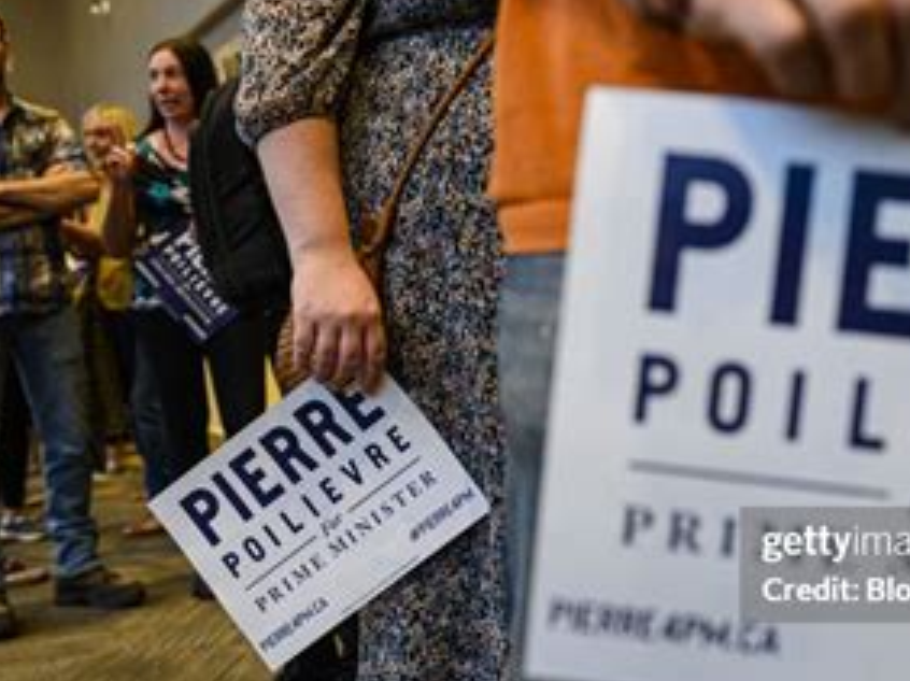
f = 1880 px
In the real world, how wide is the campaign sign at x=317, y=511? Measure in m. About 0.420 m across.
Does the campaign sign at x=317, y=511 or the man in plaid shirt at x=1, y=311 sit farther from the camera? The man in plaid shirt is deeper.
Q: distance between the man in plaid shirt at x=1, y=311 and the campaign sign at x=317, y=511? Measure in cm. About 242.8 cm apart.
